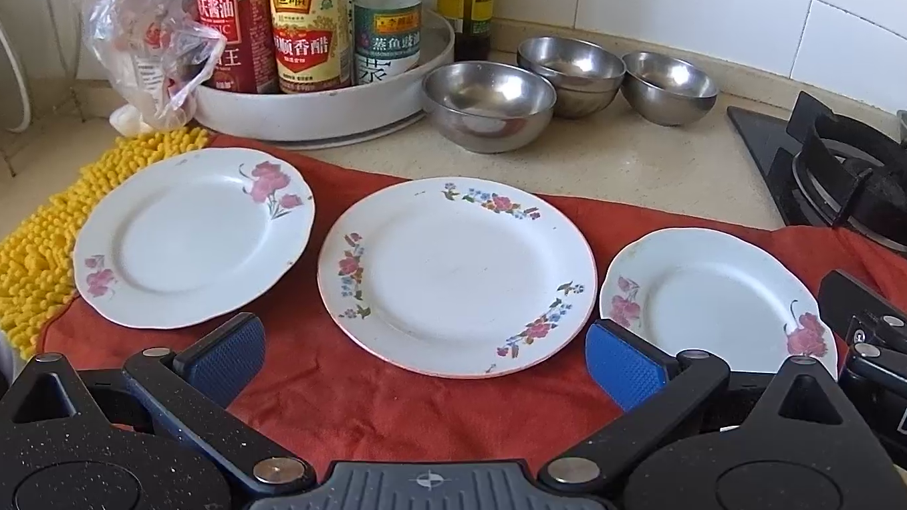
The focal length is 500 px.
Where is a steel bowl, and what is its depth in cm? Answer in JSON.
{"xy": [488, 88], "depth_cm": 44.7}
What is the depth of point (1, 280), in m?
0.261
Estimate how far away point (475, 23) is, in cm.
54.6
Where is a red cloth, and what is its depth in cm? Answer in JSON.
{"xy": [321, 396], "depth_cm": 24.1}
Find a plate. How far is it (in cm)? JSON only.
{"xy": [447, 275], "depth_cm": 30.9}
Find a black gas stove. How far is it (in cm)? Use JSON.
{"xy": [829, 170], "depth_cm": 35.1}
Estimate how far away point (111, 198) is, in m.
0.326
